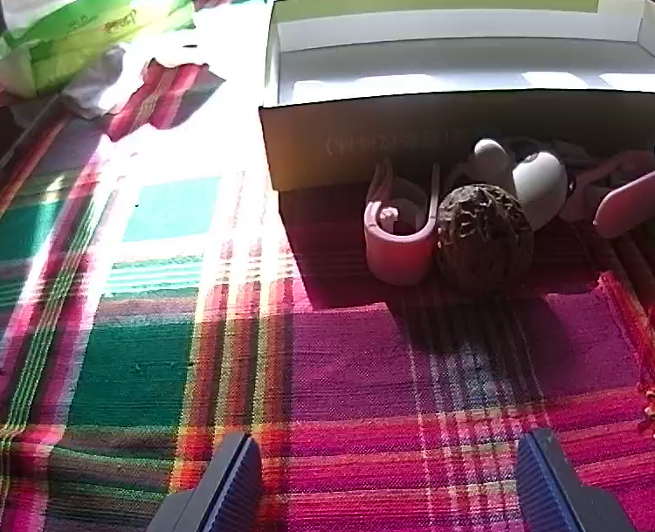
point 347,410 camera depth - 134 millimetres.
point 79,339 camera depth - 162 millimetres.
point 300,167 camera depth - 194 millimetres.
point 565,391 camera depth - 129 millimetres.
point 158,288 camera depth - 174 millimetres.
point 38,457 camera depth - 128 millimetres.
